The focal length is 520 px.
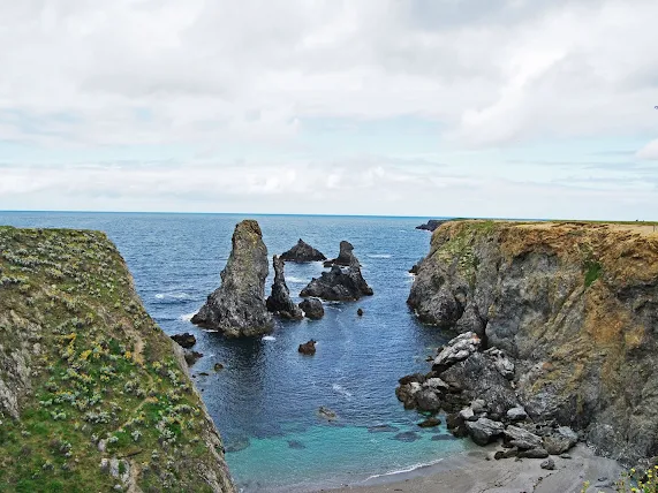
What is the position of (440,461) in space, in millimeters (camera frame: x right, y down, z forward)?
(9180, 17647, 42748)

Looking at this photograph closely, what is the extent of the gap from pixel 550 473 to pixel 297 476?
19.3 m

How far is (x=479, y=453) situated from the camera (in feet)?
143

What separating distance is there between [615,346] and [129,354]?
40065 millimetres

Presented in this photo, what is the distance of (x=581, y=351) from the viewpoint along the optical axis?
160 ft

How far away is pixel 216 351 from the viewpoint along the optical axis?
229ft

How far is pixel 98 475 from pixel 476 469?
1118 inches

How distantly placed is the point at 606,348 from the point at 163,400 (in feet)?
124

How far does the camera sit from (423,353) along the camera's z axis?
233 ft

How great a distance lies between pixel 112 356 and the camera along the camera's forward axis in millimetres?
33860

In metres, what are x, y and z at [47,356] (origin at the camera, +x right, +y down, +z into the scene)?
(-17.17, 6.73, 31.89)

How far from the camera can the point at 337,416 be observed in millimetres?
51308

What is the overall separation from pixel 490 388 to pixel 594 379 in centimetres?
970

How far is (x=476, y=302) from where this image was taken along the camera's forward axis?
7917cm

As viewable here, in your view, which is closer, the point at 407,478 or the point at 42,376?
the point at 42,376

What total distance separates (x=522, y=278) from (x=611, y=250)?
14583 mm

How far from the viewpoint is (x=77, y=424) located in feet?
91.5

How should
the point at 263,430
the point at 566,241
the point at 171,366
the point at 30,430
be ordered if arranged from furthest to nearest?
1. the point at 566,241
2. the point at 263,430
3. the point at 171,366
4. the point at 30,430

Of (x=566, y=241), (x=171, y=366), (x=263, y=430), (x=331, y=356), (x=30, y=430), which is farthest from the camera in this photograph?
(x=331, y=356)

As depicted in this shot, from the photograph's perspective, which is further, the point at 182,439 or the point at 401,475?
the point at 401,475

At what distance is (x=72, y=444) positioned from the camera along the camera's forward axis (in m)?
26.6

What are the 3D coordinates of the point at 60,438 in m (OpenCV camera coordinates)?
(-13.72, 9.81, 26.69)

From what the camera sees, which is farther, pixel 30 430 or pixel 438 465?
pixel 438 465
